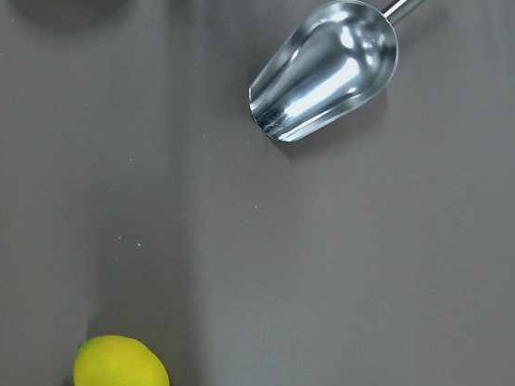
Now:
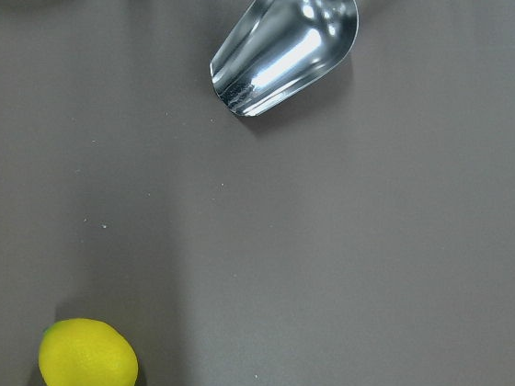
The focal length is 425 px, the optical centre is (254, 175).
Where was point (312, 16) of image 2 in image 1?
[351, 45]
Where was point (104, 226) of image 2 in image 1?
[138, 244]
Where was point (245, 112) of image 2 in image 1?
[280, 138]
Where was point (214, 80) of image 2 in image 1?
[251, 106]
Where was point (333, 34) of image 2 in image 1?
[371, 64]
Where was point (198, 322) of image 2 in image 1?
[228, 342]
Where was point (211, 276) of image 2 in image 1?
[243, 297]
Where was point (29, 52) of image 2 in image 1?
[71, 71]
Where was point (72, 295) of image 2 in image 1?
[105, 311]
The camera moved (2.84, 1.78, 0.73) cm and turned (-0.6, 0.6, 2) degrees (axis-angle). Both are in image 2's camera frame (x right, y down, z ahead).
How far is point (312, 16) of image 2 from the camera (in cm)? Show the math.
In image 1: (351, 45)
Lens distortion: small
Without the rotation = (351, 45) rotated by (0.6, -0.6, -2) degrees = (342, 37)
Parallax in x = 342 - 312 = 30 px
Pixels from centre = 342 - 254 = 88 px
Depth = (focal length · move right - pixels from centre · move ahead) / parallax = (425 · 2.84 - 88 · 0.73) / 30 = (1207 - 64.24) / 30 = 1142.76 / 30 = 38.1 cm
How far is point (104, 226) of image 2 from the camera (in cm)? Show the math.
In image 1: (138, 244)
Lens distortion: small
Without the rotation = (138, 244) rotated by (0.6, -0.6, -2) degrees = (136, 244)
Parallax in x = 136 - 104 = 32 px
Pixels from centre = 136 - 254 = -118 px
Depth = (focal length · move right - pixels from centre · move ahead) / parallax = (425 · 2.84 - (-118) · 0.73) / 32 = (1207 - (-86.14)) / 32 = 1293.14 / 32 = 40.4 cm
